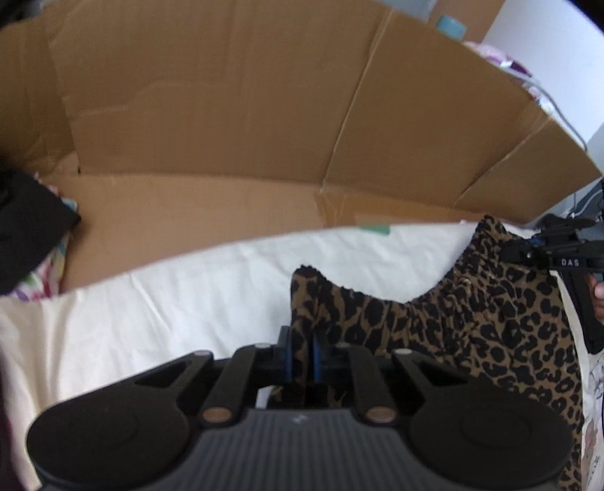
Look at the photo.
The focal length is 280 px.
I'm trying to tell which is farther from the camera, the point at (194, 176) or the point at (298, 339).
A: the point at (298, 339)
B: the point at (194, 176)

B: the point at (194, 176)

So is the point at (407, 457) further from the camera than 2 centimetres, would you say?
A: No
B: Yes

B: Yes

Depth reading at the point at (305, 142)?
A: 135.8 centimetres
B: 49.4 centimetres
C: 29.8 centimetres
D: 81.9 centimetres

C: 29.8 centimetres

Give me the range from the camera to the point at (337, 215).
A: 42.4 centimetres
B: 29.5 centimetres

B: 29.5 centimetres

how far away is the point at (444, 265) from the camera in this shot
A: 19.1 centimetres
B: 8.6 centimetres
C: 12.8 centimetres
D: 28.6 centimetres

D: 28.6 centimetres

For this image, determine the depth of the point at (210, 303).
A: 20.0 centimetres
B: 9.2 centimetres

A: 20.0 centimetres

